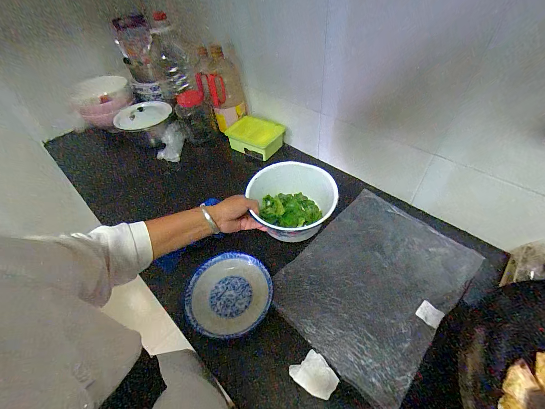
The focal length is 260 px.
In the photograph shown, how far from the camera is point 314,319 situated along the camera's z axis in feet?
1.618

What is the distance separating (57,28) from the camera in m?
0.685

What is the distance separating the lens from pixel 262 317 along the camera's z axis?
486 mm

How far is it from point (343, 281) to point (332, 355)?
146 millimetres

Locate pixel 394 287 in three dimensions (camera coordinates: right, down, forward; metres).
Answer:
(0.252, 0.171, 0.529)

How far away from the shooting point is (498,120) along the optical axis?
0.475 meters

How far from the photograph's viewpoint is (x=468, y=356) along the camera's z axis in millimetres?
414

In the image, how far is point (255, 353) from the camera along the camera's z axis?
45.5 centimetres

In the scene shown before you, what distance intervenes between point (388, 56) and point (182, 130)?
0.657 m

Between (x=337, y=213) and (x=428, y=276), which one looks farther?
(x=337, y=213)

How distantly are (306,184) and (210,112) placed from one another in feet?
1.442

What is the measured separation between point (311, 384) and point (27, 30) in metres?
1.035

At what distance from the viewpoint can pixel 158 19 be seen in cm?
75.8

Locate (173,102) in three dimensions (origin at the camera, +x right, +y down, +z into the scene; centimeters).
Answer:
(-39.7, -40.7, 103.1)

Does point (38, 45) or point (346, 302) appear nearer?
point (346, 302)

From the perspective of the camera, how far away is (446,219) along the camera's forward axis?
2.042ft

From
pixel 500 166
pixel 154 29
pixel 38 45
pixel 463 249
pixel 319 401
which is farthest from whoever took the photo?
pixel 154 29

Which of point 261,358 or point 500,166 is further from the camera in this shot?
point 500,166

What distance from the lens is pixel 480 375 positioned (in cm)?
39.0

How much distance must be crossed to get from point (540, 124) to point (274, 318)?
58.1 cm

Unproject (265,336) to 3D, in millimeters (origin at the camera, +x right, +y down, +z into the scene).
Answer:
(-12, 240, 468)

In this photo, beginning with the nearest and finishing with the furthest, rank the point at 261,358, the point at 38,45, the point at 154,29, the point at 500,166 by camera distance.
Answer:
the point at 261,358 → the point at 500,166 → the point at 38,45 → the point at 154,29

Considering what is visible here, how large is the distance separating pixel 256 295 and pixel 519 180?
55.7cm
